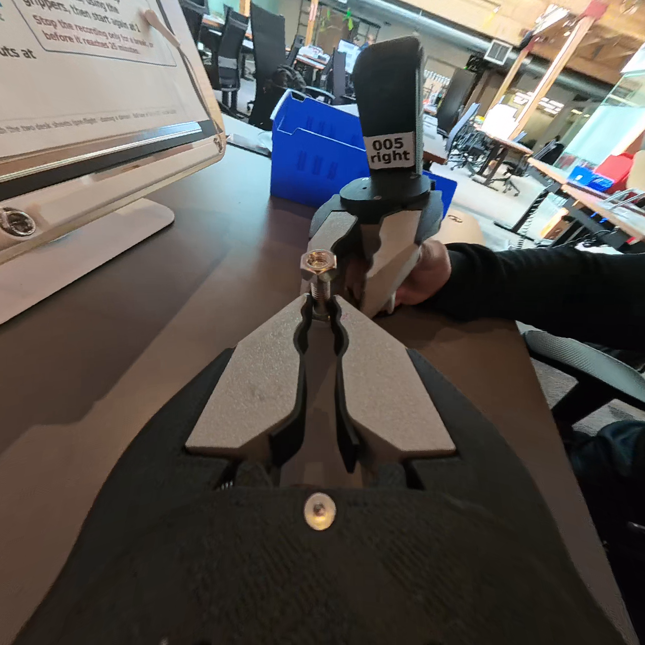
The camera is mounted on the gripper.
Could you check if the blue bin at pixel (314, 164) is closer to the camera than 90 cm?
Yes

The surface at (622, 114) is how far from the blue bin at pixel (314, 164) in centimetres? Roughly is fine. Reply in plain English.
709 cm

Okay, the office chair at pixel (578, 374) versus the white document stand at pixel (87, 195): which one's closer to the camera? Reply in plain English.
The white document stand is the nearer one.

